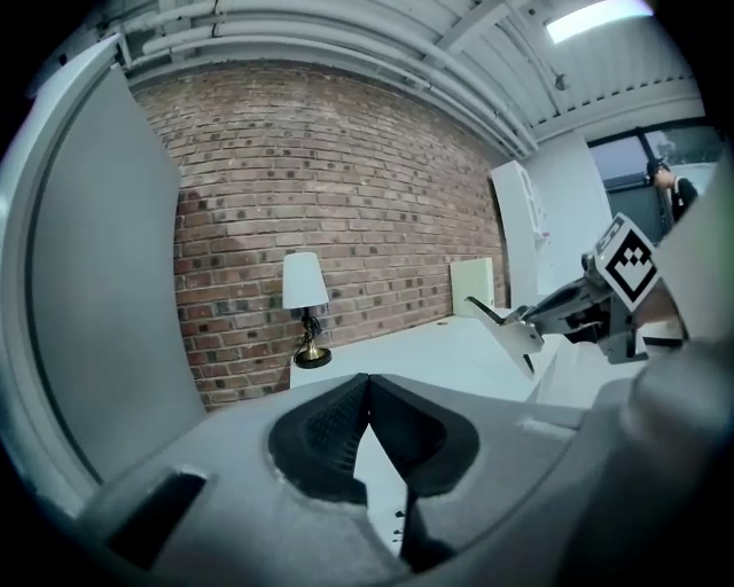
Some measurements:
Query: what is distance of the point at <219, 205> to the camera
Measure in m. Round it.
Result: 0.51 metres.
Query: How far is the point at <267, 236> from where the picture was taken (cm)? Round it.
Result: 60 centimetres.
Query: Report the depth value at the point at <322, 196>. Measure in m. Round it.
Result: 0.69 metres.
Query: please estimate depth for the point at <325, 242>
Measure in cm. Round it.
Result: 70 centimetres.
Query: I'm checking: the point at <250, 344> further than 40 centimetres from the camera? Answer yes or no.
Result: Yes.
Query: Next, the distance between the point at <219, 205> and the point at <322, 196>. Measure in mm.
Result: 426 millimetres.
